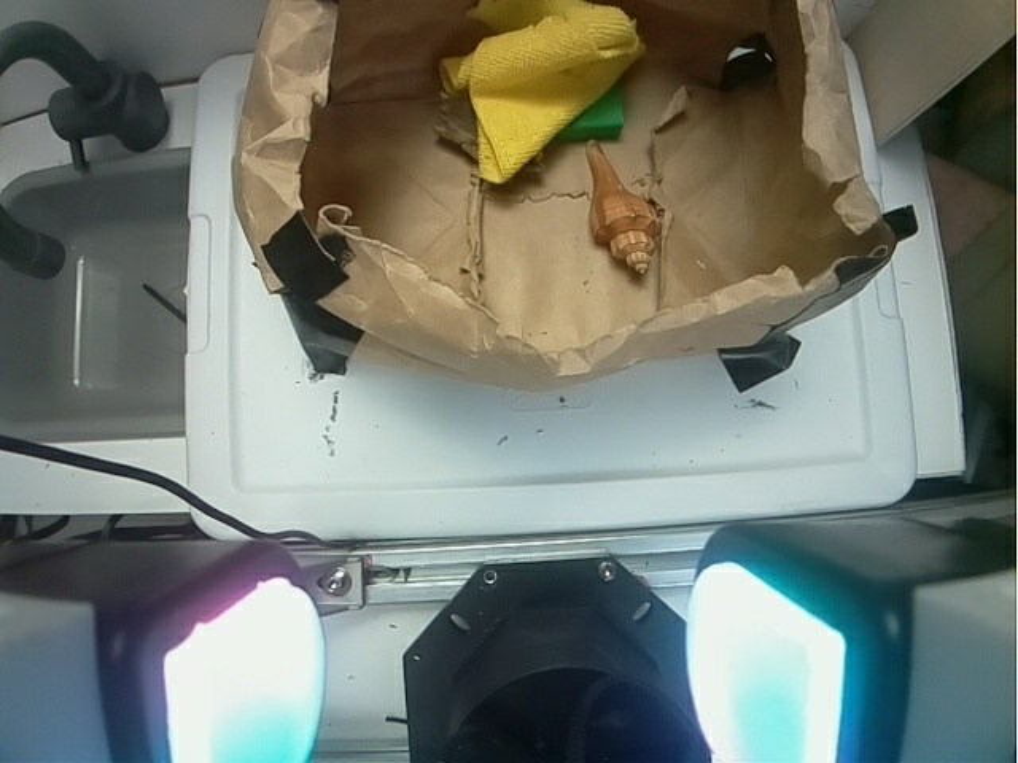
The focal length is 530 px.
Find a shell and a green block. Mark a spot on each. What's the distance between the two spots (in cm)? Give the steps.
Shell: at (624, 221), depth ≈ 27.5 cm
Green block: at (598, 123), depth ≈ 29.1 cm
Gap across the image ≈ 6.3 cm
Depth gap = 29.1 - 27.5 = 1.6 cm
Straight-line distance = sqrt(gap across the image^2 + depth gap^2) = sqrt(6.3^2 + 1.6^2) = 6.5 cm
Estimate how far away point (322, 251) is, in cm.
17.5
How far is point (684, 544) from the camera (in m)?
0.277
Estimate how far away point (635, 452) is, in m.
0.285
